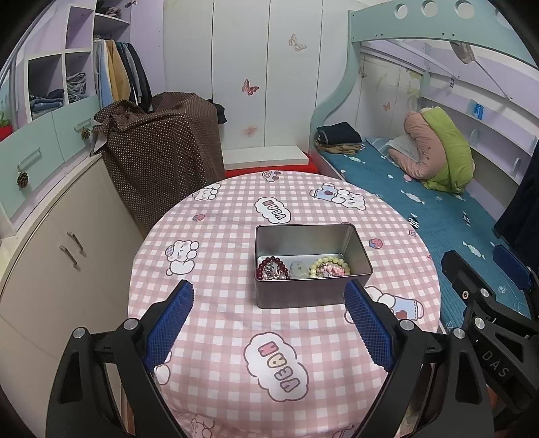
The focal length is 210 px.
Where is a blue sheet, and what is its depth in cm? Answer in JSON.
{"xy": [444, 209], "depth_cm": 96.0}
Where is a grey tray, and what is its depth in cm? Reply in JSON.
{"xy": [306, 244], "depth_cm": 32.1}
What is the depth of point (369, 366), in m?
0.196
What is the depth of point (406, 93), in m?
1.364
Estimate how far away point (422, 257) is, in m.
0.327
